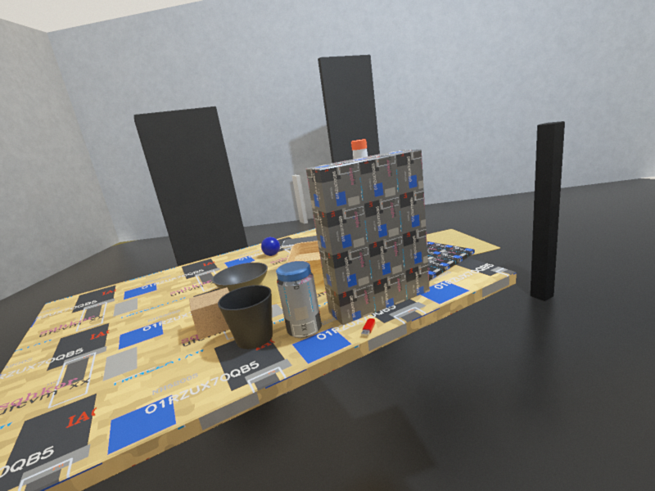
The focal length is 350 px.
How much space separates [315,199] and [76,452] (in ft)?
1.530

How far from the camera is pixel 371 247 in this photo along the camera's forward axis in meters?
0.609

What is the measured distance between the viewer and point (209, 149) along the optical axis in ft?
7.120

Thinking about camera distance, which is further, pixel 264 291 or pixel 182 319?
pixel 182 319

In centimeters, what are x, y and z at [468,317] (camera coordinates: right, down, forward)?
(72.9, 37.0, 179.8)

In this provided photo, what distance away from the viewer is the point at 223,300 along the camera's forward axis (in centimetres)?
60.6

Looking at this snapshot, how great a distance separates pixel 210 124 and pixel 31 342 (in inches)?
67.01

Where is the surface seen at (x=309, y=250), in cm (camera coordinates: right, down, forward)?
(-5.3, 1.5, 100.7)

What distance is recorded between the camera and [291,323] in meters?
0.590

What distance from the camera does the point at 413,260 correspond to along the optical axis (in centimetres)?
65.7

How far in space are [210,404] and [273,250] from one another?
0.580 meters

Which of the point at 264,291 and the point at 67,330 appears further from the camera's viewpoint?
the point at 67,330

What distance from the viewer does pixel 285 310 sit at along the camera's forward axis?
1.927ft

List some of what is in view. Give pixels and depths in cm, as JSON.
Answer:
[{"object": "USB stick", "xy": [368, 327], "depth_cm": 58.4}, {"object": "box", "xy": [370, 231], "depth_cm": 60.1}, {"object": "jar", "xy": [299, 299], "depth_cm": 57.0}]

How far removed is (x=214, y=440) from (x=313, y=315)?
39.03 inches

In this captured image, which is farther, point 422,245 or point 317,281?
point 317,281

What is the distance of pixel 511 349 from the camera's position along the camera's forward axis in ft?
4.964

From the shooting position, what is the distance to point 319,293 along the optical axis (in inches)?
29.82
